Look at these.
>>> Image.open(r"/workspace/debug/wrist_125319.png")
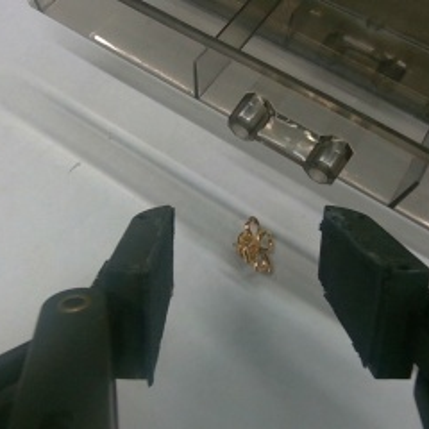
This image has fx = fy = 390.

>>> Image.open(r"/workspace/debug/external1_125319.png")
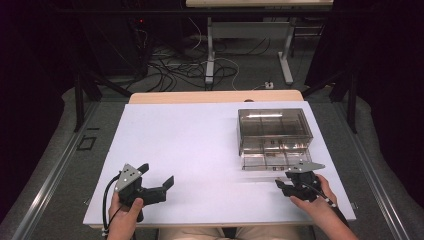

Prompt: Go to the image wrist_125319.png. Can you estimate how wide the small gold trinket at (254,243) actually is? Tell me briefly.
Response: Best guess: 1.6 centimeters.

